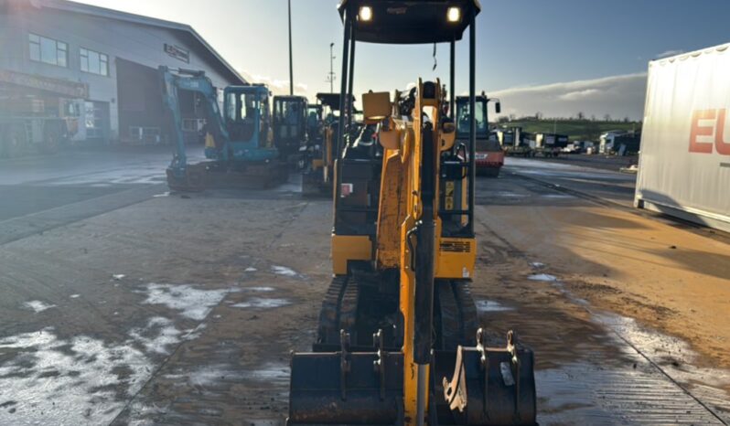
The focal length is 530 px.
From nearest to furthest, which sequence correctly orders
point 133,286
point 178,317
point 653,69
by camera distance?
point 178,317, point 133,286, point 653,69

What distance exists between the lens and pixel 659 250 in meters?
10.0

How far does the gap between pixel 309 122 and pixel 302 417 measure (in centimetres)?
2344

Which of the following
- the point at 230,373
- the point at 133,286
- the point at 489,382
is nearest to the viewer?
the point at 489,382

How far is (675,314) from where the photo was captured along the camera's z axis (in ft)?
21.3

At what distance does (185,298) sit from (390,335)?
3.13 metres

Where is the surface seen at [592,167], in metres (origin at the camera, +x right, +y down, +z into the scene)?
(13.77, -2.74, 32.34)

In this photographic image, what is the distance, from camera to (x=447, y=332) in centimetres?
451

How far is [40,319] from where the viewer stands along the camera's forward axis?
5.94 metres

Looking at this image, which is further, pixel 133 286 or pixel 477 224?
pixel 477 224

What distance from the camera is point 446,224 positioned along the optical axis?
210 inches

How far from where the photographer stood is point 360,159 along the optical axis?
17.7 ft

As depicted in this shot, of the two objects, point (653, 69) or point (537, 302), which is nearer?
point (537, 302)

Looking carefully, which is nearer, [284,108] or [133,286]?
[133,286]

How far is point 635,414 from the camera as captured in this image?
4.13 meters

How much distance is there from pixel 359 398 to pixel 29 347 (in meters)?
3.76

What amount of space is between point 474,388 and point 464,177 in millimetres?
2466

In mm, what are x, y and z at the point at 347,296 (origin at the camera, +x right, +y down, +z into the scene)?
(-161, 755, 4816)

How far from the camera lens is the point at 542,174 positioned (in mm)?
26516

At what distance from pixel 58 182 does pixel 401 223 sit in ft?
59.3

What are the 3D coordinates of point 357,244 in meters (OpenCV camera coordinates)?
(-0.07, 0.29, 4.96)

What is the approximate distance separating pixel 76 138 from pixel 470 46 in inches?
1520

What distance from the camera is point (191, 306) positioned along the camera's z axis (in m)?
6.43
